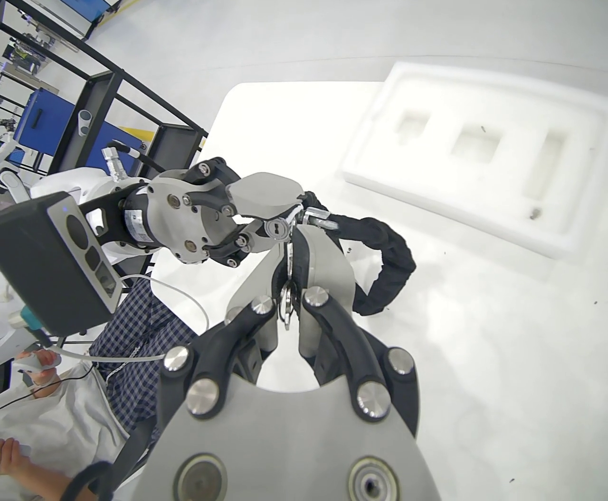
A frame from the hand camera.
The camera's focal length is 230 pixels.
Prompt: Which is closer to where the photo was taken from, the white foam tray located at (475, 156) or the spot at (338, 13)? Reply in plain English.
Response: The white foam tray located at (475, 156) is closer.

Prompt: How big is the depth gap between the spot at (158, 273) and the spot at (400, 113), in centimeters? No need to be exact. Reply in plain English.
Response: About 25 cm further away.

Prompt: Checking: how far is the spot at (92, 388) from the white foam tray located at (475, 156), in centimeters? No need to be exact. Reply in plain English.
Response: I'd say 103 cm.

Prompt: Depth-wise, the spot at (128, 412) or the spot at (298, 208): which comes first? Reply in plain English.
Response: Pretty sure it's the spot at (298, 208).

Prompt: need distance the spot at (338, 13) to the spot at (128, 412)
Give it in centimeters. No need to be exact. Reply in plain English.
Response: I'd say 203 cm.

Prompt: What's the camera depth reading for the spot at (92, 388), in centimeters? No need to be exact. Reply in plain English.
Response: Looks like 61 cm.

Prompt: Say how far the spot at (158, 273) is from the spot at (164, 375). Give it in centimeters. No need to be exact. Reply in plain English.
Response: Roughly 62 cm in a straight line.

